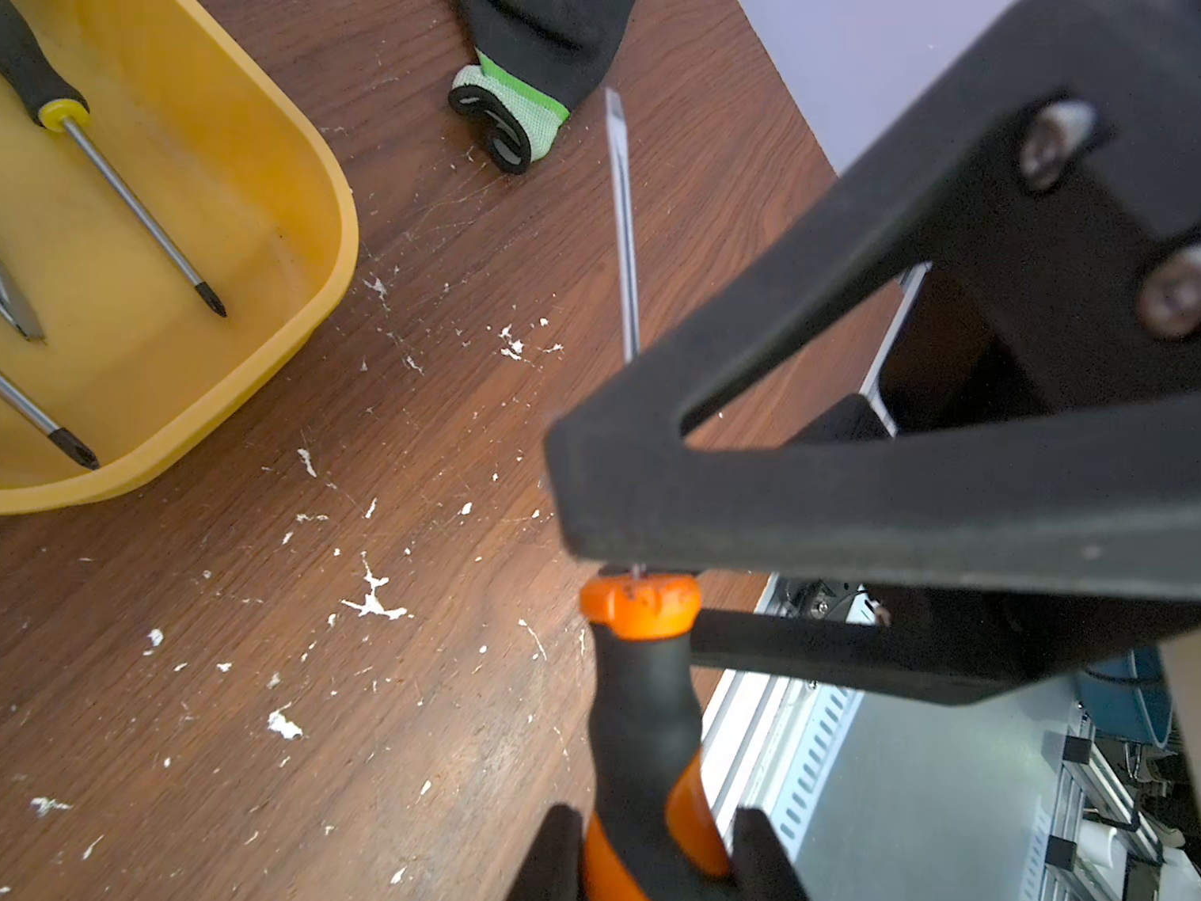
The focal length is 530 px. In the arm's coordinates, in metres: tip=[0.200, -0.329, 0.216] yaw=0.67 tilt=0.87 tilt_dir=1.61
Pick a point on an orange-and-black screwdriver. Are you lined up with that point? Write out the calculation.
Orange-and-black screwdriver: pixel (661, 895)
Where the gripper would land if it went straight down: (418, 696)
Error right in the image ≈ -0.016 m, after correcting for the viewing angle (in raw pixels, the point is right of the landing spot)
Error up in the image ≈ 0.000 m
Image right, in the arm's axes = (cos(yaw), sin(yaw)) = (cos(0.67), sin(0.67)) = (0.784, 0.621)
Image up, in the arm's axes = (-sin(yaw), cos(yaw)) = (-0.621, 0.784)
Move = error right * image right + error up * image up = -0.016 * (0.784, 0.621) + 0.000 * (-0.621, 0.784) = (-0.013, -0.010) m
New position = tip + move = (0.200, -0.329) + (-0.013, -0.010) = (0.187, -0.339) m
Length of the move = sqrt((-0.013)^2 + (-0.010)^2) = 0.016 m
Lined up (within 0.02 m)? 0.016 < 0.02, so yes
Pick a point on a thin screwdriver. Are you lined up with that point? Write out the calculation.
Thin screwdriver: pixel (22, 401)
Where the gripper would land if it went straight down: (418, 696)
Error right in the image ≈ -0.139 m
Error up in the image ≈ 0.104 m
Image right, in the arm's axes = (cos(yaw), sin(yaw)) = (cos(0.67), sin(0.67)) = (0.784, 0.621)
Image up, in the arm's axes = (-sin(yaw), cos(yaw)) = (-0.621, 0.784)
Move = error right * image right + error up * image up = -0.139 * (0.784, 0.621) + 0.104 * (-0.621, 0.784) = (-0.174, -0.005) m
New position = tip + move = (0.200, -0.329) + (-0.174, -0.005) = (0.026, -0.334) m
Length of the move = sqrt((-0.174)^2 + (-0.005)^2) = 0.174 m
Lined up (within 0.02 m)? 0.174 >= 0.02, so no
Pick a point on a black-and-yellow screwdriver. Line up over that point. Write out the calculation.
Black-and-yellow screwdriver: pixel (54, 113)
Where the gripper would land if it went straight down: (418, 696)
Error right in the image ≈ -0.145 m
Error up in the image ≈ 0.204 m
Image right, in the arm's axes = (cos(yaw), sin(yaw)) = (cos(0.67), sin(0.67)) = (0.784, 0.621)
Image up, in the arm's axes = (-sin(yaw), cos(yaw)) = (-0.621, 0.784)
Move = error right * image right + error up * image up = -0.145 * (0.784, 0.621) + 0.204 * (-0.621, 0.784) = (-0.240, 0.070) m
New position = tip + move = (0.200, -0.329) + (-0.240, 0.070) = (-0.040, -0.259) m
Length of the move = sqrt((-0.240)^2 + 0.070^2) = 0.250 m
Lined up already (within 0.02 m)? 0.250 >= 0.02, so no
